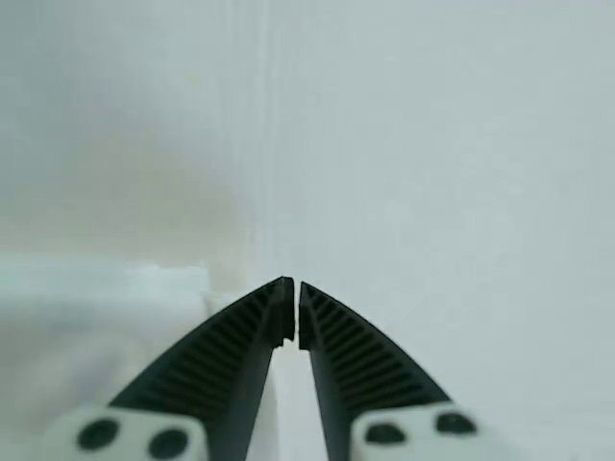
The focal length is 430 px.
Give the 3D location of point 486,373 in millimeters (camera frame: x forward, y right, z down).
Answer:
(180, 70, 59)

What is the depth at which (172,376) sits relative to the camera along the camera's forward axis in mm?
89

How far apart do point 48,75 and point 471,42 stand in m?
0.157

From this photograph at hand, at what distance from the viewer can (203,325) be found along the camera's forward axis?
0.106 meters

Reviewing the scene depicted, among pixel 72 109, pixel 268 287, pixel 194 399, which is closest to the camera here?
pixel 194 399

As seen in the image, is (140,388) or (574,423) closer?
(140,388)

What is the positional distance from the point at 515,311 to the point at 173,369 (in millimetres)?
142

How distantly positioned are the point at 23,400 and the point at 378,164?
16.5 centimetres

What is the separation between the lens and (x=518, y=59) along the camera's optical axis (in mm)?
168

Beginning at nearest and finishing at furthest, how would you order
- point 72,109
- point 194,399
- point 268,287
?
point 194,399, point 268,287, point 72,109

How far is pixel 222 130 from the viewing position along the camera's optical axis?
0.537 ft

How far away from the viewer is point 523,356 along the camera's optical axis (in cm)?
18.1

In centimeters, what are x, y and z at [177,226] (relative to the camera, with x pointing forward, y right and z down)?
(16.6, -5.4, -0.2)

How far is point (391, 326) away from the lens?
17.6cm

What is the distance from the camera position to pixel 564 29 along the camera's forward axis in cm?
16.8

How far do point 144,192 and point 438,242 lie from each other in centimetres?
11.6

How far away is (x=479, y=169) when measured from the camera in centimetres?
17.2

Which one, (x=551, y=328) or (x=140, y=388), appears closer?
(x=140, y=388)

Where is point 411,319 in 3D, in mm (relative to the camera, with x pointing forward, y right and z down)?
(176, 38, 36)

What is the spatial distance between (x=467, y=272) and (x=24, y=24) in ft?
0.627

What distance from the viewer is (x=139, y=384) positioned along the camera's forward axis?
0.282 feet

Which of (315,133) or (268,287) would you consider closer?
(268,287)
